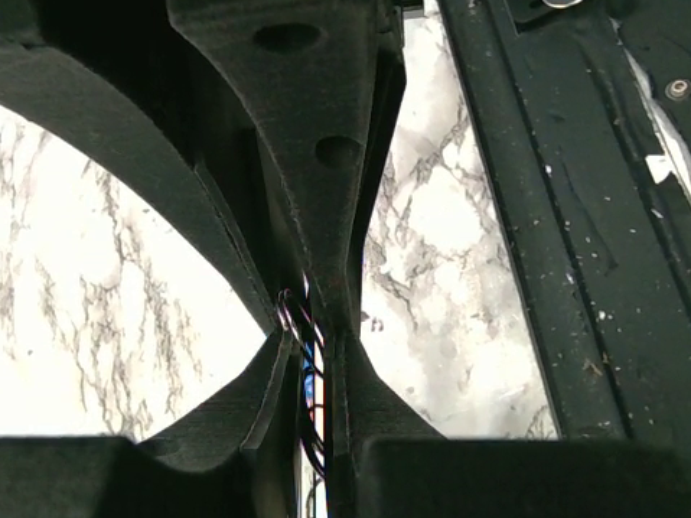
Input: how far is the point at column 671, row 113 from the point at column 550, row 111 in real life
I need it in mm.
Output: 63
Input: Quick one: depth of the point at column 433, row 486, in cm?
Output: 3
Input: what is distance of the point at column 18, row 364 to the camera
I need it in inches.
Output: 20
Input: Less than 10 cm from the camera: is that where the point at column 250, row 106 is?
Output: Yes
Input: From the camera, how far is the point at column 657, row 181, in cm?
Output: 29
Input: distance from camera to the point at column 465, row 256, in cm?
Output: 33
